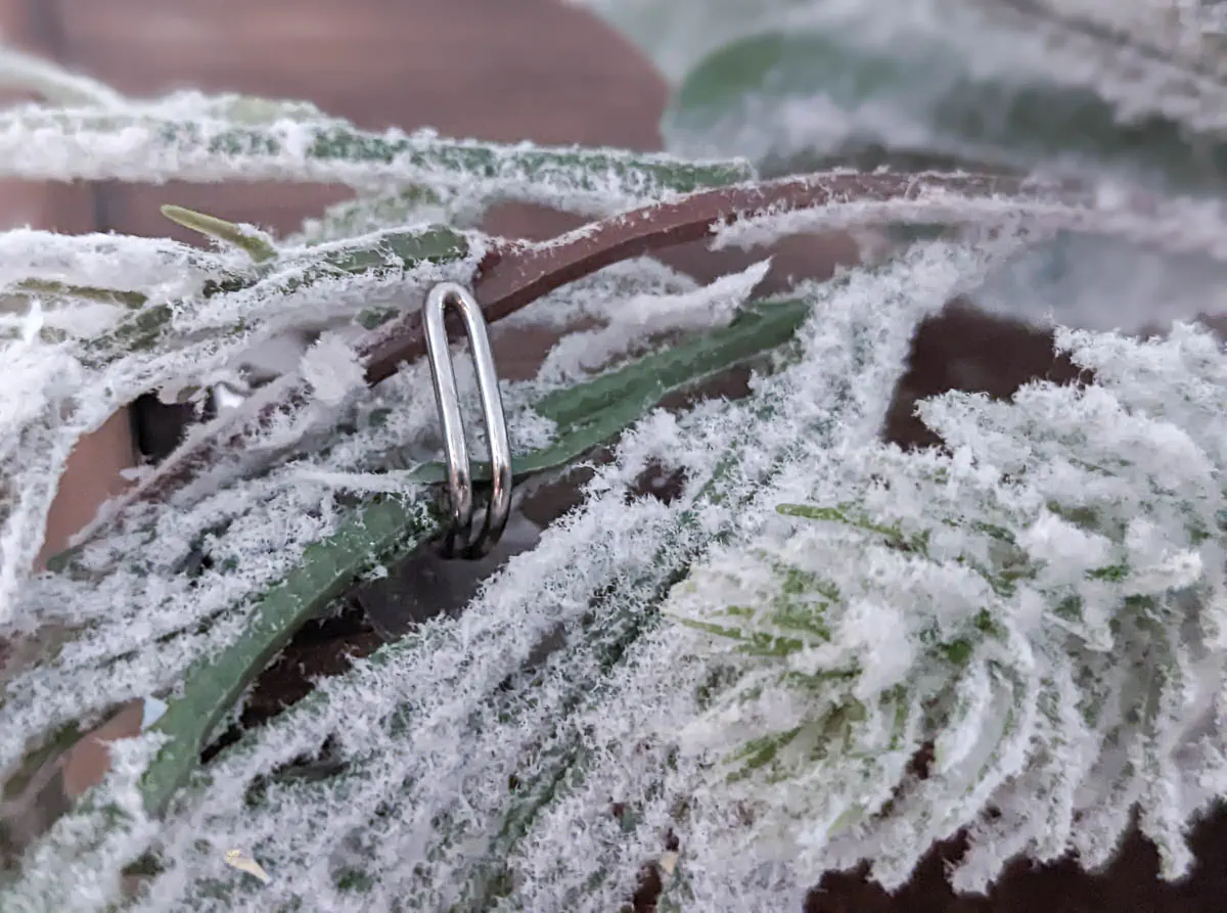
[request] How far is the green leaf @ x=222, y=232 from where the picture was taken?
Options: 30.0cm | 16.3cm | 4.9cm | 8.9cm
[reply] 8.9cm
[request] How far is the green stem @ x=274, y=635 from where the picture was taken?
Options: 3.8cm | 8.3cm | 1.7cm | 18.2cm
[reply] 8.3cm
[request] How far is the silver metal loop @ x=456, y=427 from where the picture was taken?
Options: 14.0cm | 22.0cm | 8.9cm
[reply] 8.9cm
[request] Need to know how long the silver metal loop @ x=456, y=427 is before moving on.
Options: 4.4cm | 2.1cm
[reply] 2.1cm
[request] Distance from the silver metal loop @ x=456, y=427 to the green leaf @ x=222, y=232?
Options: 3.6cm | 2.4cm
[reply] 2.4cm
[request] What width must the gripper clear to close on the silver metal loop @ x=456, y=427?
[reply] 0.5cm.
